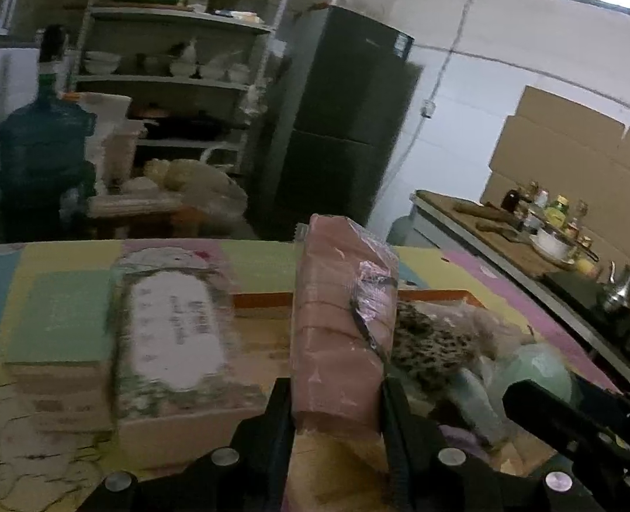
How far is the boxes at <169, 338> from where the picture was taken, in cm? Round it.
Answer: Somewhere near 20 cm.
Could you work out the distance between the boxes at <169, 338> and pixel <552, 270>, in cm? Round it.
Answer: 113 cm or so.
I need to know which is nearer the camera, pixel <552, 270> or pixel <181, 291>.
Answer: That would be pixel <181, 291>.
Estimate, in the real 3D scene, the distance from pixel <314, 334> to pixel <296, 463>. I need it in cm. Round it.
Answer: About 13 cm apart.
For my depth test, please say which of pixel <296, 463> and pixel <580, 147> is the farther object.
Answer: It's pixel <580, 147>.
